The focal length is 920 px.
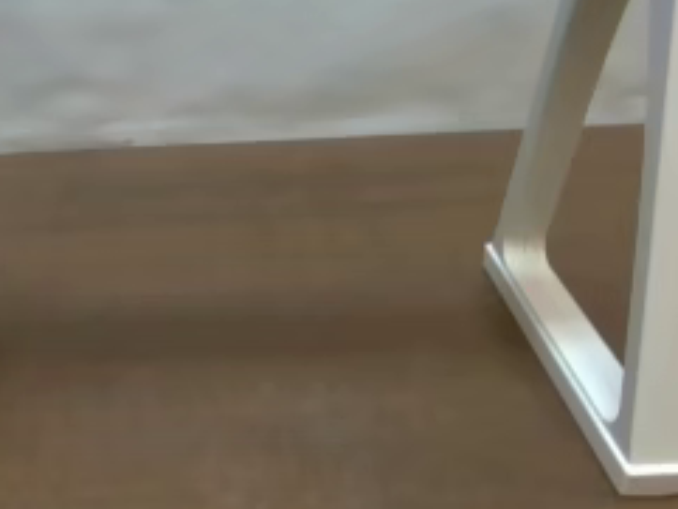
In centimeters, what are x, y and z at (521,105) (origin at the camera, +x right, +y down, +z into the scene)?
(11.9, -10.0, 65.7)

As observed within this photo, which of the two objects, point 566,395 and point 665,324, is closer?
point 665,324

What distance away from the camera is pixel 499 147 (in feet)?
2.074

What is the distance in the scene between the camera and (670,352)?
0.347 metres

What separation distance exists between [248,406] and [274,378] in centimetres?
2.3

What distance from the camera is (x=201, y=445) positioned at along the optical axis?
364mm

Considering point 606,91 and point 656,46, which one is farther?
point 606,91

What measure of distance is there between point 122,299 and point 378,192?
18.4 cm

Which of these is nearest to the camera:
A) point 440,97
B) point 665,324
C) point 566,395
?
point 665,324

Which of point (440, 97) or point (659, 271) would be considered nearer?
point (659, 271)

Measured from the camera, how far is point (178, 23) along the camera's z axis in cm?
58.5

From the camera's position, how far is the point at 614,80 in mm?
664

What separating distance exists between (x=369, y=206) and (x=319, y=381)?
0.556ft

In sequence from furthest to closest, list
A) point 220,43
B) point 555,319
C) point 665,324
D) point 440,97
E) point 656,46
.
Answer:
point 440,97 > point 220,43 > point 555,319 > point 665,324 > point 656,46

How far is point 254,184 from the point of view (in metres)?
0.571

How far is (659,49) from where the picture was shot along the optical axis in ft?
1.052

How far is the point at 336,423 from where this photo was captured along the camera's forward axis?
383 millimetres

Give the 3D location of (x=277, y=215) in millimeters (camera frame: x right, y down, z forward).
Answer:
(-37, -23, 536)

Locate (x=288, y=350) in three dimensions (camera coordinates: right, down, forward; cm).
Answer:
(-2.4, 4.4, 42.6)

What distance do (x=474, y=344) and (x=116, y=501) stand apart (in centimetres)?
18.3

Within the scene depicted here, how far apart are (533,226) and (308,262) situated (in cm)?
11.3

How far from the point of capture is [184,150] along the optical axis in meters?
0.609

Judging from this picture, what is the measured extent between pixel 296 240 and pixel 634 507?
8.83 inches
